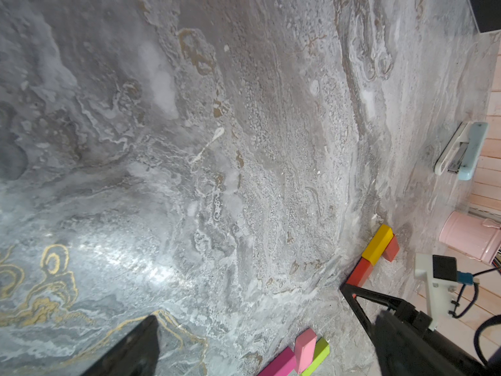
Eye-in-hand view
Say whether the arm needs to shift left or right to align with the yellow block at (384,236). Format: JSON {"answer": "right"}
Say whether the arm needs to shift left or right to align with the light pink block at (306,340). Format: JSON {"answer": "right"}
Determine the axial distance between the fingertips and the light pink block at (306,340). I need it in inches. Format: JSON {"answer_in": 4.8}
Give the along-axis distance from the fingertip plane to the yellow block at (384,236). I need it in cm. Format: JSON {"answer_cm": 20.6}
